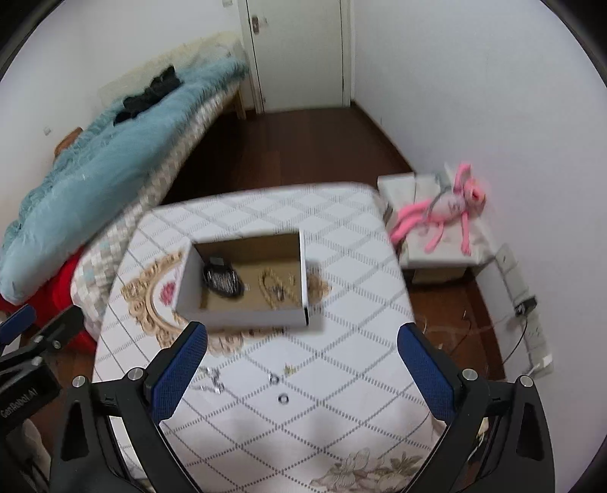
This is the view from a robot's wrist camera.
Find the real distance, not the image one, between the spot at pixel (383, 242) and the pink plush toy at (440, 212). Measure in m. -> That's roughly 0.483 m.
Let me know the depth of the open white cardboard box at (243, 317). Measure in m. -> 0.286 m.
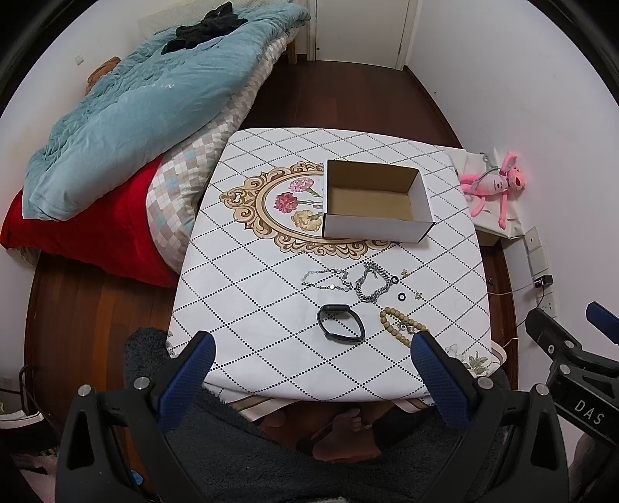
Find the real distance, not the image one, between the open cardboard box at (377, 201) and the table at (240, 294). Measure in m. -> That's roughly 0.301 m.
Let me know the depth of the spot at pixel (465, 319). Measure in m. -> 0.348 m.
